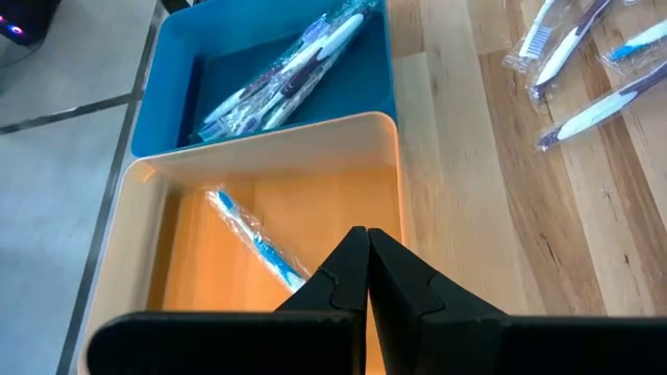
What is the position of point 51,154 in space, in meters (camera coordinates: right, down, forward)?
(-1.836, -0.231, 2.156)

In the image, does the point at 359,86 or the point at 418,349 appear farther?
the point at 359,86

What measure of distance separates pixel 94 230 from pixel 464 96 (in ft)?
6.641

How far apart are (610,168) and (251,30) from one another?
37.5cm

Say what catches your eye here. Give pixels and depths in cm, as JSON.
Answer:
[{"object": "orange tray", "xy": [261, 141], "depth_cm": 27.8}, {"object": "blue tray", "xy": [167, 94], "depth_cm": 37.3}]

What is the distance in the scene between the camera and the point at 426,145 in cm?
29.3

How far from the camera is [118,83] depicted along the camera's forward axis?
217.8 cm

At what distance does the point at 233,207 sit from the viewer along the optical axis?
0.326 m

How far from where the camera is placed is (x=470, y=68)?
11.98 inches

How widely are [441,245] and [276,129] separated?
0.157 meters

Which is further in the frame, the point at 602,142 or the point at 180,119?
the point at 180,119

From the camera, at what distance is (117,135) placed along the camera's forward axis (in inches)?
77.78

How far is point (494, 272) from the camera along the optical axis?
0.786ft

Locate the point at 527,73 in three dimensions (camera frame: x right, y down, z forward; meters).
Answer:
(0.163, -0.099, 0.283)

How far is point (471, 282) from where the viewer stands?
0.242 metres

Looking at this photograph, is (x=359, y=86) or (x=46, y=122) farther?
(x=46, y=122)

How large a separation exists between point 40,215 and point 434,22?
2485 mm

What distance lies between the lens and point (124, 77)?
7.166ft
